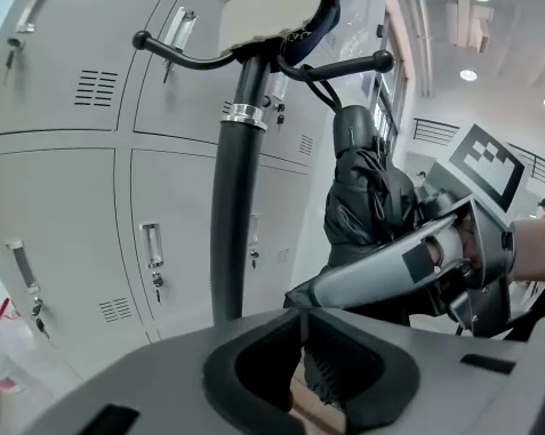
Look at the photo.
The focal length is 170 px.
line length the point at (205, 290) to the folded black umbrella near (362, 202) (cm): 50
spatial distance the point at (426, 121) to the point at (185, 104) (cm): 655
the point at (190, 275) depth estimate (cm): 43
the folded black umbrella near (362, 202) camera depth (cm): 11
